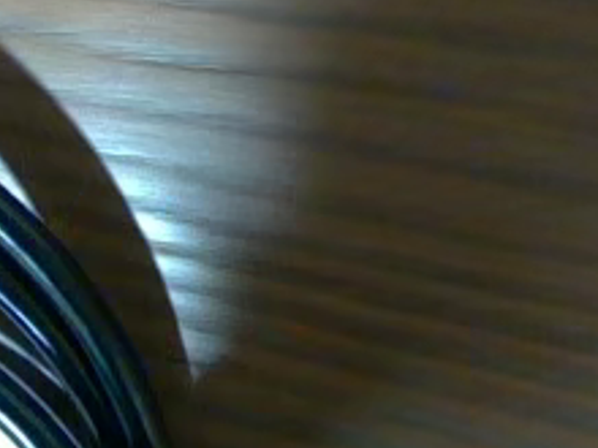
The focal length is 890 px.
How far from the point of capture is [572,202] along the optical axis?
0.08 metres

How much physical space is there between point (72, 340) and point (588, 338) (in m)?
0.05

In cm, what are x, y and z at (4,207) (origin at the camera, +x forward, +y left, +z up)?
(8.5, 2.9, 0.2)

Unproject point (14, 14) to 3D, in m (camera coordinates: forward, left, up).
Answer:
(0.085, 0.028, 0.021)

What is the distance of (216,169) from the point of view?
0.09 metres

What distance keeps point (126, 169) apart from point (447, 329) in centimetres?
3.5

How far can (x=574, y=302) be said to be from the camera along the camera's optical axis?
86mm

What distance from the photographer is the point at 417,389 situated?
9.0cm

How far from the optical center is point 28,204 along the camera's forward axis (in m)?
0.09

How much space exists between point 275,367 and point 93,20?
39mm

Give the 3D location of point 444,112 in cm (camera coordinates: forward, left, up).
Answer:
(8.4, -1.2, 1.0)

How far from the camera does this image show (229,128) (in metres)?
0.09

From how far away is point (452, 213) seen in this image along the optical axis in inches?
3.37

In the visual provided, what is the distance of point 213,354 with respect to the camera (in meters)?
0.09

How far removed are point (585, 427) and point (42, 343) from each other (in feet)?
0.17

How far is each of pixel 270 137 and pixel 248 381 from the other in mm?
25

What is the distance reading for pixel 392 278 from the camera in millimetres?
87
